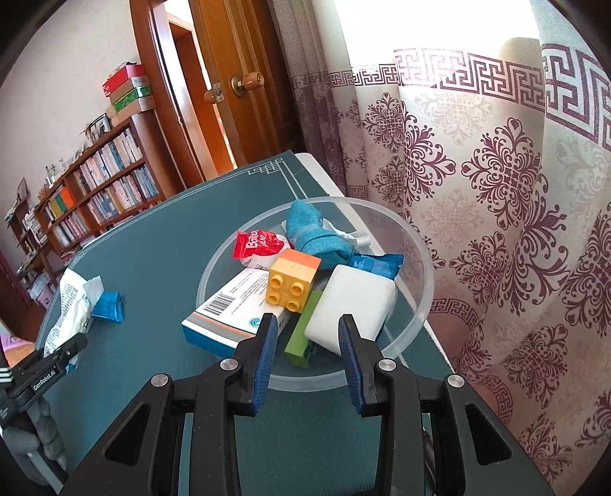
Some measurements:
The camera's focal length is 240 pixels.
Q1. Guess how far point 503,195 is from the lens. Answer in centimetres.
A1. Its depth is about 21.3 cm.

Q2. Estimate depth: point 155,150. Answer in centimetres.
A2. Its depth is about 103.0 cm.

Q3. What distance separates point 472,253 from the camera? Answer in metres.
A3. 0.298 m or so.

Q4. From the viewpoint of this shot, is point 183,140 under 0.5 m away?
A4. No

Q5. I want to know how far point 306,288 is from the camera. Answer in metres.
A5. It's 0.170 m away.

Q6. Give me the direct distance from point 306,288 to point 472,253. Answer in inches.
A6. They're about 11.3 in apart.

